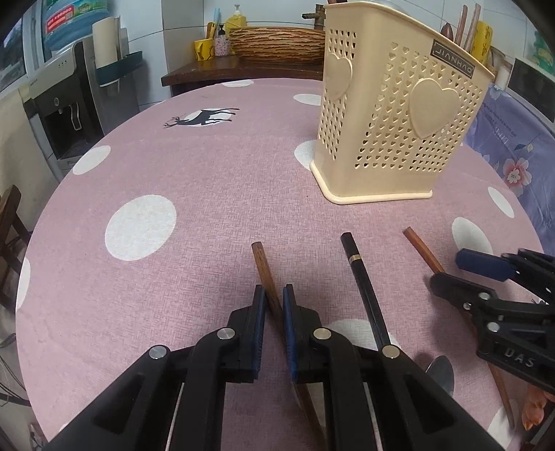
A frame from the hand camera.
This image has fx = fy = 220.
Prompt: depth of point x=119, y=79 relative to point x=251, y=265, how much more
Use a full sentence.
Response: Subtracting the depth of point x=251, y=265 from that of point x=119, y=79 gives 298 millimeters.

Prompt: From the camera, how far is point x=292, y=189? Use a full sentence.
Response: The z-distance from the camera to point x=292, y=189 is 190 millimeters.

Prompt: depth of point x=225, y=163 relative to point x=186, y=195, how much more
Use a full sentence.
Response: In this image, point x=225, y=163 is behind point x=186, y=195 by roughly 31 millimeters.

Prompt: From the camera, how far is point x=394, y=296? Use a full sentence.
Response: The distance from the camera to point x=394, y=296 is 131 millimeters.

Prompt: What's the distance to point x=215, y=102 from the camera position? Use a full sentence.
Response: In this image, the depth of point x=215, y=102 is roughly 329 millimeters.

